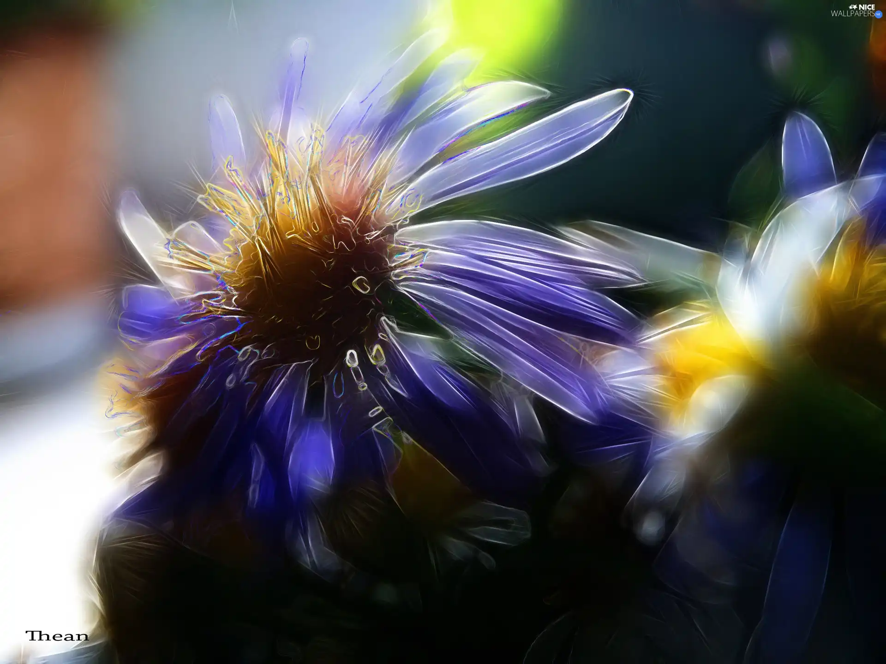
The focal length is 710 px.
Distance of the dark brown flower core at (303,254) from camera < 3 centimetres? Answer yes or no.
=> no
